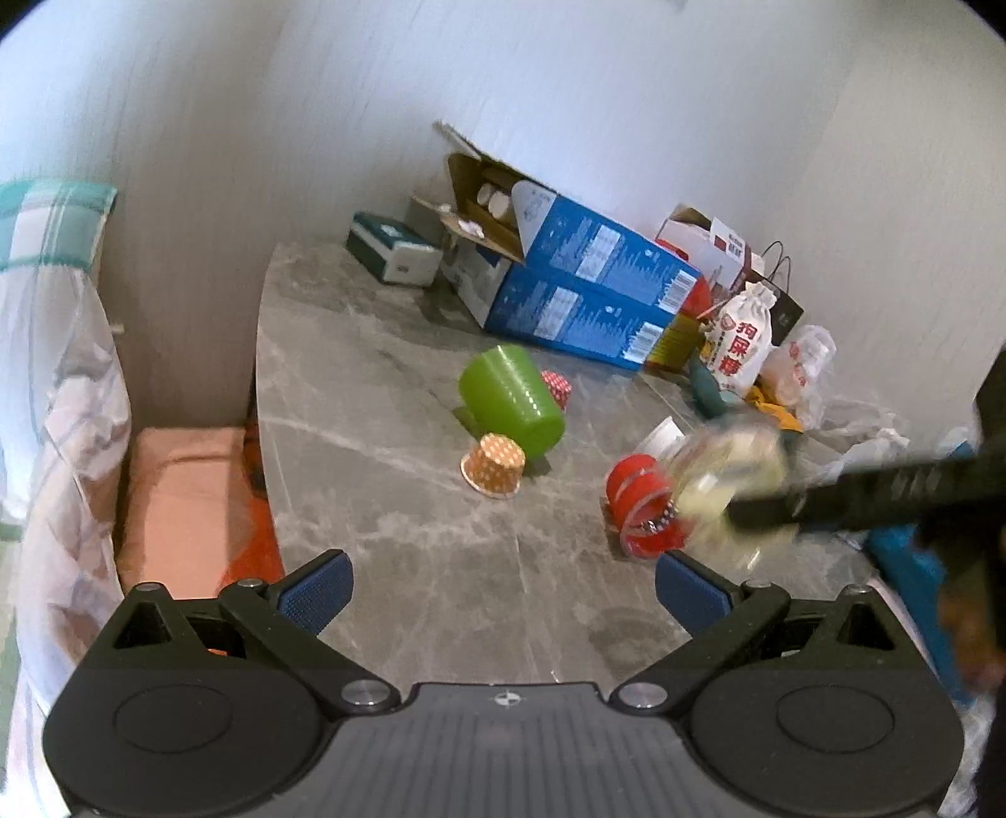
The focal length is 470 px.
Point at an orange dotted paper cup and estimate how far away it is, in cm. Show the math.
Pixel: (494, 466)
Edges: (477, 489), (516, 443)
Apparent size = √((516 − 477)² + (489 − 443)²) = 60 px
Real size ≈ 4.6 cm
Distance = focal length × real size ÷ apparent size = 470 × 4.6 ÷ 60 = 36.0 cm
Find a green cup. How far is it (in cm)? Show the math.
Pixel: (511, 398)
Edges: (480, 353), (544, 456)
Apparent size = √((544 − 480)² + (456 − 353)²) = 121 px
Real size ≈ 10.4 cm
Distance = focal length × real size ÷ apparent size = 470 × 10.4 ÷ 121 = 40.4 cm
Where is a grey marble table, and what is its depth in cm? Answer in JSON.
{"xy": [390, 504], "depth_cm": 30.3}
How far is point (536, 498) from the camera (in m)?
0.376
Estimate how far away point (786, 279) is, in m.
1.023
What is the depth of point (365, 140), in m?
0.578
